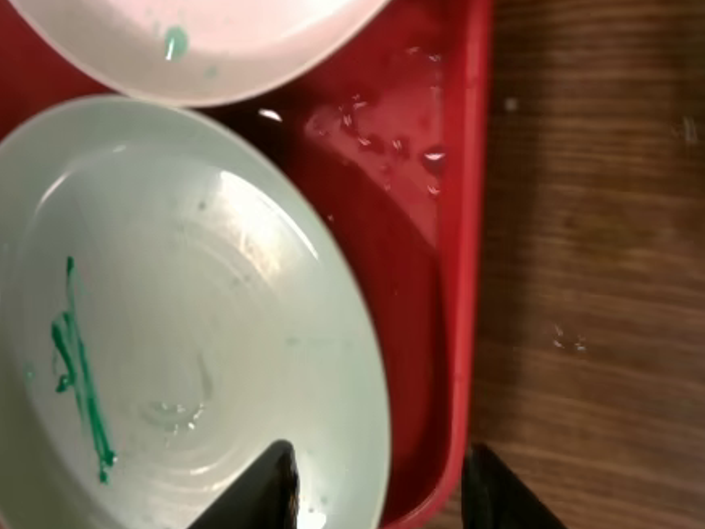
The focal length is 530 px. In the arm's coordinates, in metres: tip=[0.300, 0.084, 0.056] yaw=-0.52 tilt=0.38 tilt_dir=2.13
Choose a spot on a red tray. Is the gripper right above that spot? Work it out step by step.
Red tray: at (375, 144)
Where the gripper would land: (448, 349)
Error right in the picture: about -0.025 m
Error up in the picture: about 0.056 m
Picture right, in the arm's axes = (cos(yaw), sin(yaw)) = (cos(-0.52), sin(-0.52)) = (0.868, -0.497)
Picture up, in the arm's axes = (-sin(yaw), cos(yaw)) = (0.497, 0.868)
Move = error right * picture right + error up * picture up = -0.025 * (0.868, -0.497) + 0.056 * (0.497, 0.868) = (0.006, 0.061) m
New position = tip + move = (0.300, 0.084) + (0.006, 0.061) = (0.306, 0.145) m
Length of the move = sqrt(0.006^2 + 0.061^2) = 0.061 m
Lined up (within 0.02 m)? 0.061 >= 0.02, so no
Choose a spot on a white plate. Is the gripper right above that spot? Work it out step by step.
White plate: at (202, 318)
Where the gripper would land: (448, 349)
Error right in the picture: about -0.086 m
Error up in the picture: about -0.002 m
Picture right, in the arm's axes = (cos(yaw), sin(yaw)) = (cos(-0.52), sin(-0.52)) = (0.868, -0.497)
Picture up, in the arm's axes = (-sin(yaw), cos(yaw)) = (0.497, 0.868)
Move = error right * picture right + error up * picture up = -0.086 * (0.868, -0.497) + (-0.002) * (0.497, 0.868) = (-0.076, 0.041) m
New position = tip + move = (0.300, 0.084) + (-0.076, 0.041) = (0.224, 0.125) m
Length of the move = sqrt((-0.076)^2 + 0.041^2) = 0.086 m
Lined up (within 0.02 m)? 0.086 >= 0.02, so no
